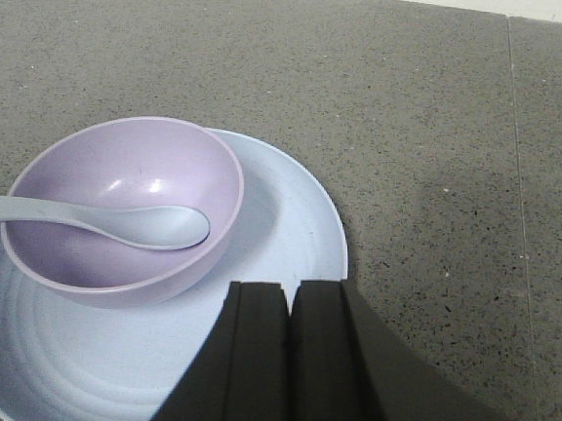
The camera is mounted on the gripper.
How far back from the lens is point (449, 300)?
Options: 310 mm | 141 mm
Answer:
310 mm
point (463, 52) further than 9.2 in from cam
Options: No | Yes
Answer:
Yes
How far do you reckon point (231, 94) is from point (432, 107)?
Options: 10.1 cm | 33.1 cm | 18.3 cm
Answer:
18.3 cm
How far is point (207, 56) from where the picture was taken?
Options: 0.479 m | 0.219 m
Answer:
0.479 m
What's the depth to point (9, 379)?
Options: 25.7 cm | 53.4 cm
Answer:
25.7 cm
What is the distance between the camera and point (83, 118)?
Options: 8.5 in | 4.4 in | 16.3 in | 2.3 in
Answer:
16.3 in
